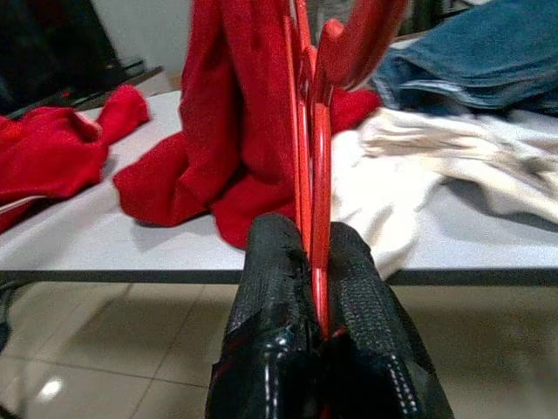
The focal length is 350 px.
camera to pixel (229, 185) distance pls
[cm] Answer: Roughly 31.4 cm.
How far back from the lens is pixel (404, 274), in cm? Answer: Pixel (404, 274) sits about 22.6 cm away.
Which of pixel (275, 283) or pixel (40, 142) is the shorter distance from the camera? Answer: Pixel (275, 283) is closest.
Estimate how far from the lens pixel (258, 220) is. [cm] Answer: Estimated at 8.5 cm.
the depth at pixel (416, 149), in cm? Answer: I'd estimate 30.0 cm.
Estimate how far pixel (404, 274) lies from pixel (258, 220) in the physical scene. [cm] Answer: The distance is about 17.0 cm.
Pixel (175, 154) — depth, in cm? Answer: Looks like 33.8 cm.
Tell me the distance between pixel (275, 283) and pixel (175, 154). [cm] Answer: It's about 30.0 cm.
